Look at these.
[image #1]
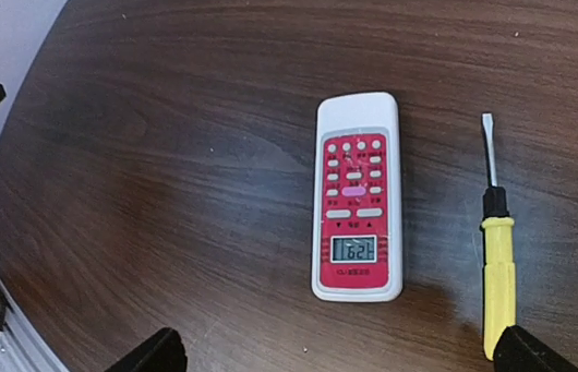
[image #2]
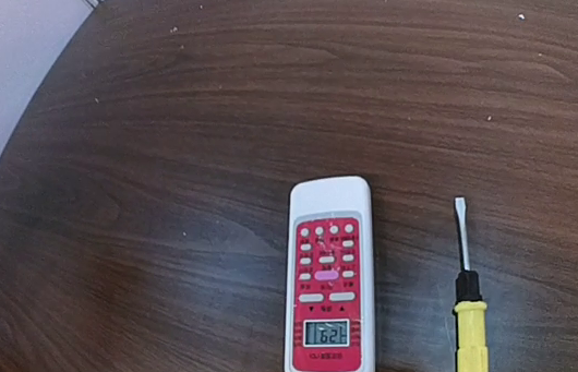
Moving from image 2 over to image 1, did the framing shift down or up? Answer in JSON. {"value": "down"}
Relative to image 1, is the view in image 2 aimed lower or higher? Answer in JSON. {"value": "higher"}
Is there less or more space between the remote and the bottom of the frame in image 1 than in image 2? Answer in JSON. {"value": "more"}
